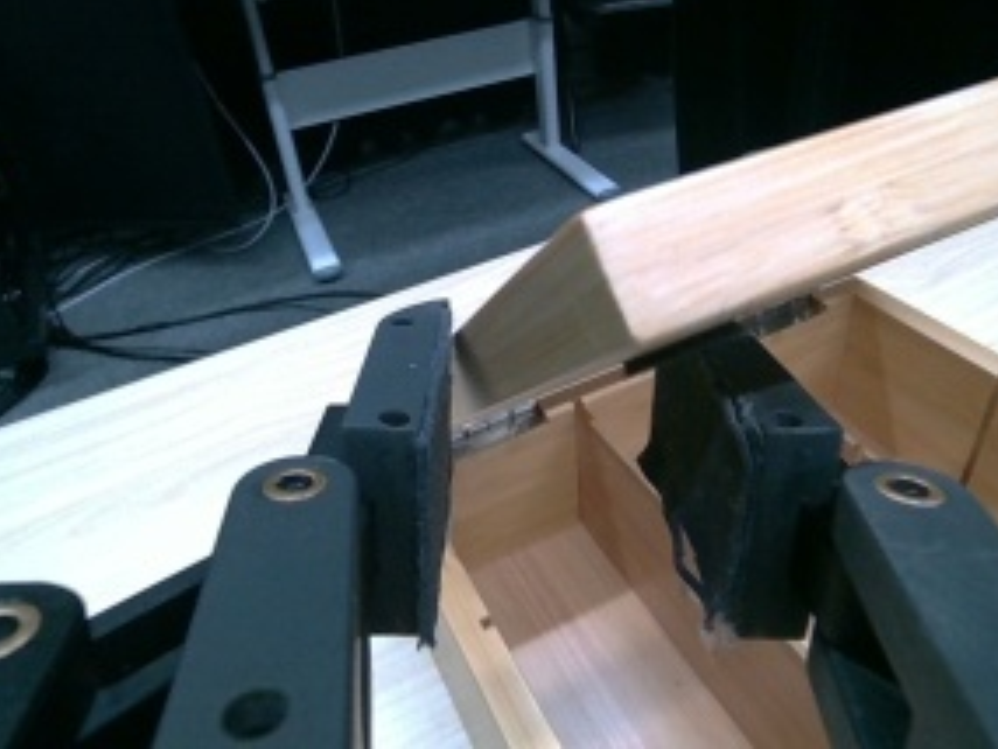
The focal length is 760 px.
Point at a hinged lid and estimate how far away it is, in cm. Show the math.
Location: (866, 201)
Opposite edges: (816, 135), (868, 269)
Size in pixels = √((868 - 816)² + (269 - 135)²) = 144 px
True size ≈ 1.5 cm
Depth = focal length × true size / size in pixels = 760 × 1.5 / 144 = 7.9 cm
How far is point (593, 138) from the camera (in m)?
2.467
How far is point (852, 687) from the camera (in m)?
0.068
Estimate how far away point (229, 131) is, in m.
2.082
